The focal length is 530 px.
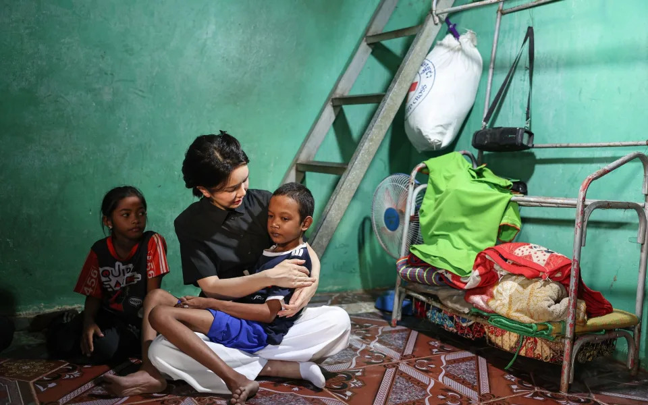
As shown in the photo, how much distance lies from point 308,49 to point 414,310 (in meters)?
1.88

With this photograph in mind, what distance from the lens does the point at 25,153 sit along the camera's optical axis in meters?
2.86

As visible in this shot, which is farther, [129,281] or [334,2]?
[334,2]

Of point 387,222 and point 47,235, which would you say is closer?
point 47,235

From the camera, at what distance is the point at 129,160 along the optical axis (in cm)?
313

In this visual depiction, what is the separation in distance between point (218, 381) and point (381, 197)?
5.83 ft

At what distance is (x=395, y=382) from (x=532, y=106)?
1.90m

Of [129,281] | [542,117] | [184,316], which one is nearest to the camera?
[184,316]

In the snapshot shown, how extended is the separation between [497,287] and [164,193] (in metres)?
2.02

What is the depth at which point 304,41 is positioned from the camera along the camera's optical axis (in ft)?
11.9

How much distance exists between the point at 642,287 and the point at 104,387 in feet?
8.06

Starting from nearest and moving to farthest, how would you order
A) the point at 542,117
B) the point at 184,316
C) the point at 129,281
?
the point at 184,316, the point at 129,281, the point at 542,117

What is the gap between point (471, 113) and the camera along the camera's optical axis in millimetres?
3688

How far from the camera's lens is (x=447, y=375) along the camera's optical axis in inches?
95.2

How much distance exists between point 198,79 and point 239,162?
1.40 meters

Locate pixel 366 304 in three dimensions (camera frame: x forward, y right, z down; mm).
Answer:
(3678, 299, 709)

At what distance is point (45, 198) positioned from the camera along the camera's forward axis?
9.61 ft

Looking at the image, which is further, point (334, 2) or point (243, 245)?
point (334, 2)

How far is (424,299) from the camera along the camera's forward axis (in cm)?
300

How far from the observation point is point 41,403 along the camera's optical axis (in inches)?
77.4

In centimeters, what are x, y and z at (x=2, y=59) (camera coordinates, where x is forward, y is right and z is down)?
(277, -169, -75)

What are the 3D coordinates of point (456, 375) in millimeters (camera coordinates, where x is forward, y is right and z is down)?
(2424, 610, 796)

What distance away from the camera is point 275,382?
2.24 meters
